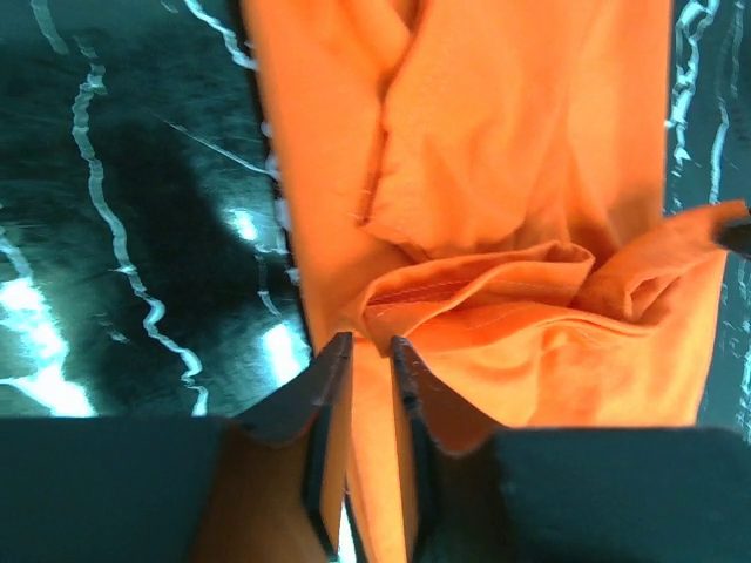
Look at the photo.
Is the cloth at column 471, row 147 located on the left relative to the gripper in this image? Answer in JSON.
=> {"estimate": false}
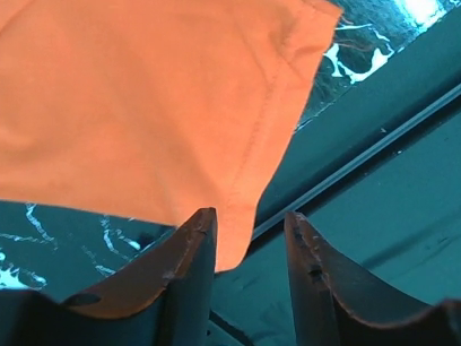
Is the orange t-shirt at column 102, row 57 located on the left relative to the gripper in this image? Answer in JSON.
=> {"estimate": true}
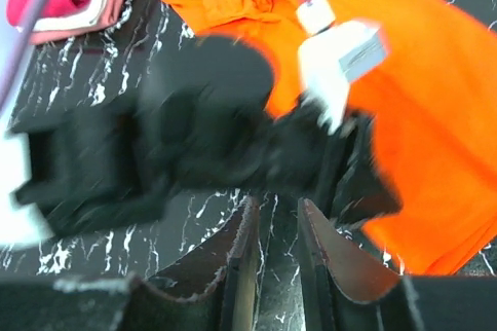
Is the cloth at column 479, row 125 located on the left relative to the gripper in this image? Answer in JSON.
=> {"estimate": false}
